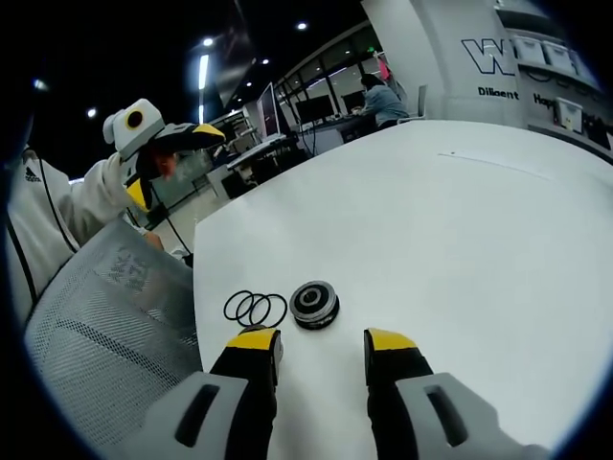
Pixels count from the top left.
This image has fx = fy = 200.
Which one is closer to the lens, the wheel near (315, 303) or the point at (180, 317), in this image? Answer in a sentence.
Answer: Comparing the wheel near (315, 303) with the point at (180, 317), the nearer to the camera is the wheel near (315, 303).
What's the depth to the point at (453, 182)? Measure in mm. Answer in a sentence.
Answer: Along the camera's viewing axis, the point at (453, 182) is 271 mm out.
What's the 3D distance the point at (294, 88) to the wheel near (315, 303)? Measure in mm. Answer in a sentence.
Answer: The actual distance between the point at (294, 88) and the wheel near (315, 303) is close to 5322 mm.
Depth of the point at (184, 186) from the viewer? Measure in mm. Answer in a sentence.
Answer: In this image, the depth of the point at (184, 186) is roughly 4086 mm.
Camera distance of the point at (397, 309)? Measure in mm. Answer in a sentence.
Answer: From the lens, the point at (397, 309) is about 149 mm away.
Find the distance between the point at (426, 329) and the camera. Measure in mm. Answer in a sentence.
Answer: Looking through the camera, the point at (426, 329) is about 124 mm away.
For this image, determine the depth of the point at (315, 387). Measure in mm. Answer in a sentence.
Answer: The camera is separated from the point at (315, 387) by 116 mm.
